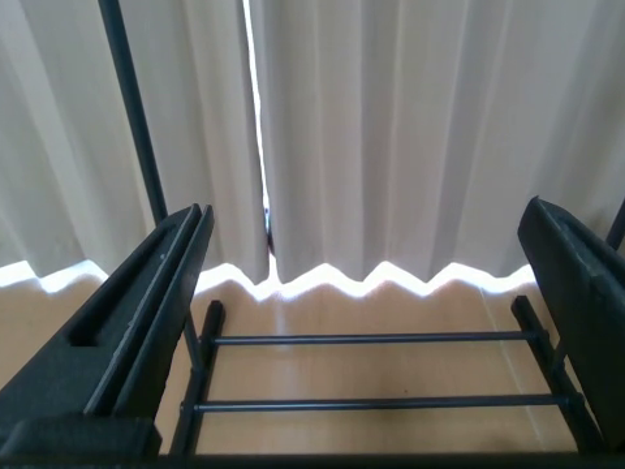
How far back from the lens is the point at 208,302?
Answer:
Approximately 104.0 cm.
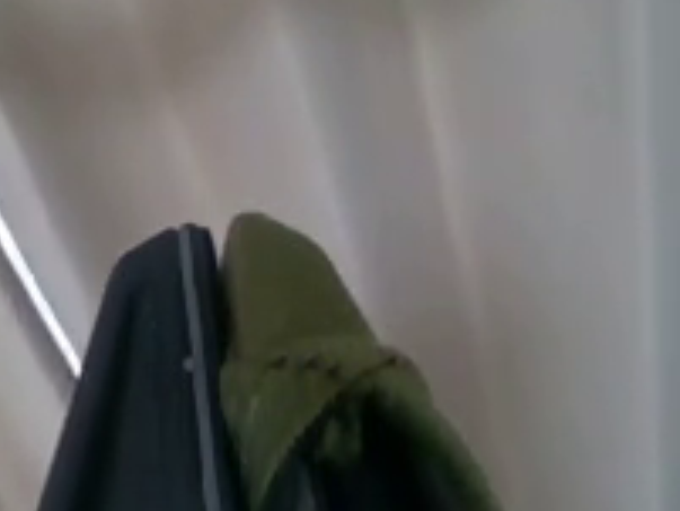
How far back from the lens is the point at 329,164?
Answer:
Approximately 66.5 cm.
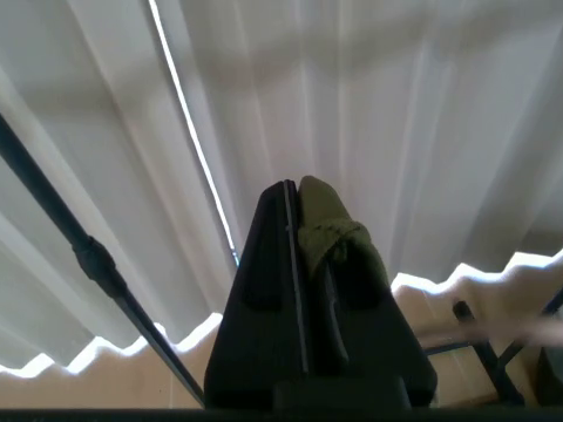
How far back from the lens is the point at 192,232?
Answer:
Approximately 82.6 cm.
